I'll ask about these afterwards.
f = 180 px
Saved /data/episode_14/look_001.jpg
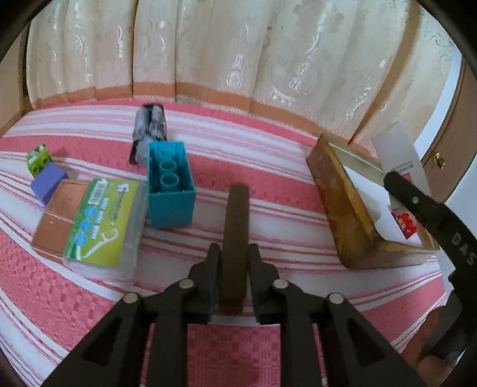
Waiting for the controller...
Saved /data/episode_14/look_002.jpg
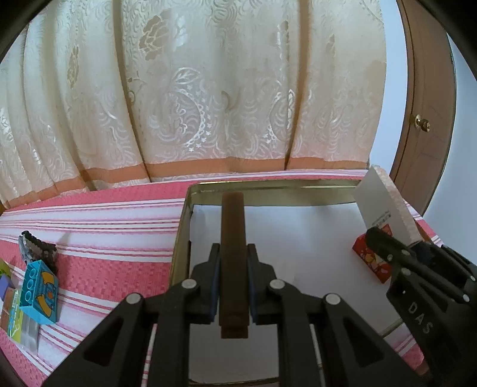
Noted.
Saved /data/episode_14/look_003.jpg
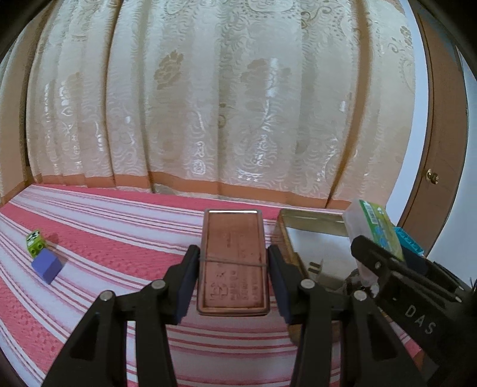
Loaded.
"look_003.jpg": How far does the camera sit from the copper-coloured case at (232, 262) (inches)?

~4.2 inches

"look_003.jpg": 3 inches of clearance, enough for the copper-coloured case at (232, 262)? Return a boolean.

true

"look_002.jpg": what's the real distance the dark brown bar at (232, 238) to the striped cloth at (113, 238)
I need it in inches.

~7.4 inches

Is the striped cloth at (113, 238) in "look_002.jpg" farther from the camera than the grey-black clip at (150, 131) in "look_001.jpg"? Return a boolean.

true

